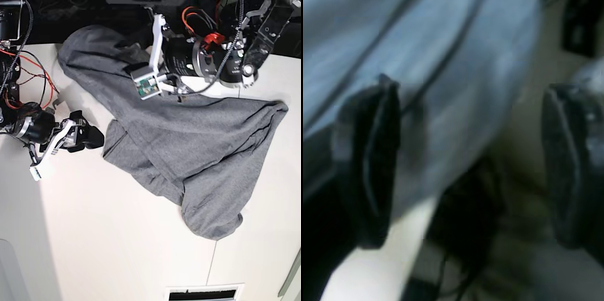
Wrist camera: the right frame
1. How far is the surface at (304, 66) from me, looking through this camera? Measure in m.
0.18 metres
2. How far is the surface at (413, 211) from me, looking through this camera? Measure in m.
0.19 metres
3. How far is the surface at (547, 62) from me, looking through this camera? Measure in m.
1.05 metres
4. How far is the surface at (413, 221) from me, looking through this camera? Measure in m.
0.19 metres
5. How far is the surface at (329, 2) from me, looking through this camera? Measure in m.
0.18 metres
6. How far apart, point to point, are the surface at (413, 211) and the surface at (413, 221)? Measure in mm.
5 millimetres
